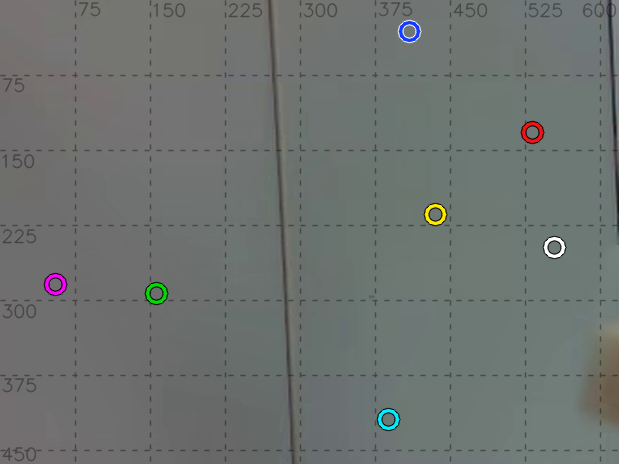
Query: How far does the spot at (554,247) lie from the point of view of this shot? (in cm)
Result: 88.5
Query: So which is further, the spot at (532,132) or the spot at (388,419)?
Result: spot at (532,132)
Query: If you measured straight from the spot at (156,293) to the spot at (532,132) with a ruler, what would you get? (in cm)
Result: 39.0
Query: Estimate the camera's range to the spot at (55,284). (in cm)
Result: 56.4
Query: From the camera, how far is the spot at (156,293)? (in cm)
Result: 60.5
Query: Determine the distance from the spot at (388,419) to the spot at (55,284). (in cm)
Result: 26.1
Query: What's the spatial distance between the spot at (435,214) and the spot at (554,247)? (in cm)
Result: 15.2
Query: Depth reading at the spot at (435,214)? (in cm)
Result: 78.1
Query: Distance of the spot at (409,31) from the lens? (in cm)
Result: 77.9
